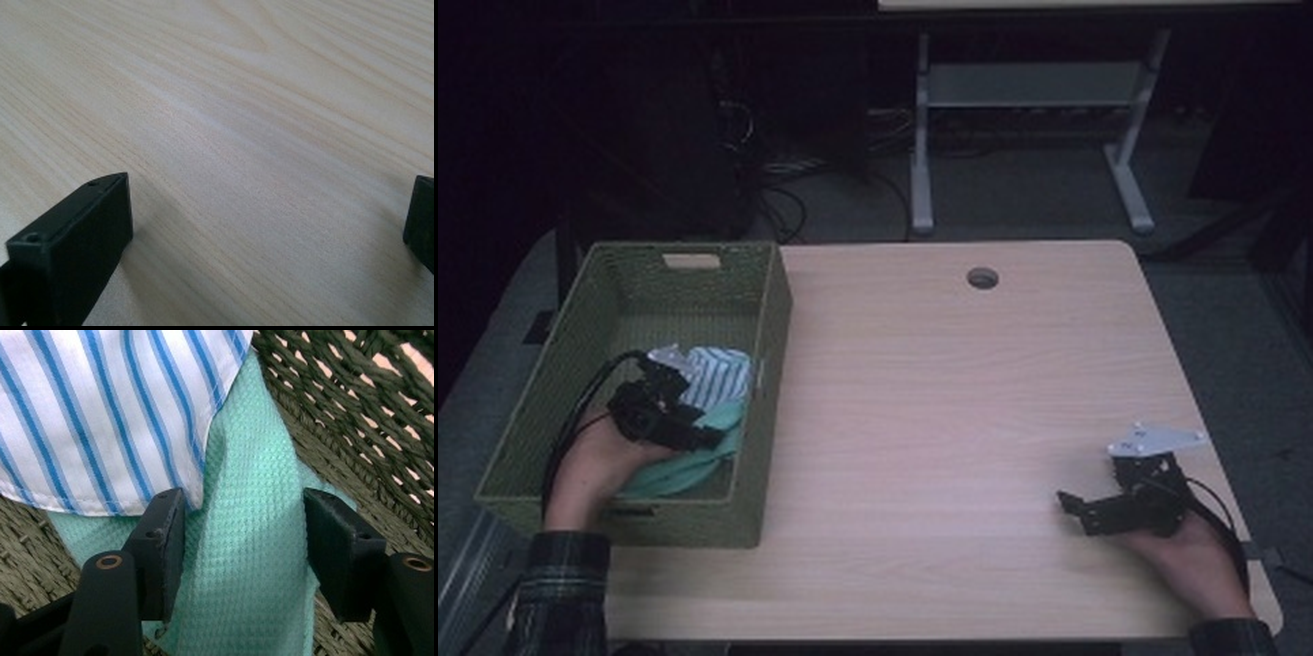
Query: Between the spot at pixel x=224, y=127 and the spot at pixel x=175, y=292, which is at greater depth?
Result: spot at pixel x=224, y=127
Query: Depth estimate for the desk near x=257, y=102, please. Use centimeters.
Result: 12.3
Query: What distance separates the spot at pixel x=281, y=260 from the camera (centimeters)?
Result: 9.3
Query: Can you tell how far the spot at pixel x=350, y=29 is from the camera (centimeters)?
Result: 14.0
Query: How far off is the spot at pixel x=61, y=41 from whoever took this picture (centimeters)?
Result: 14.7
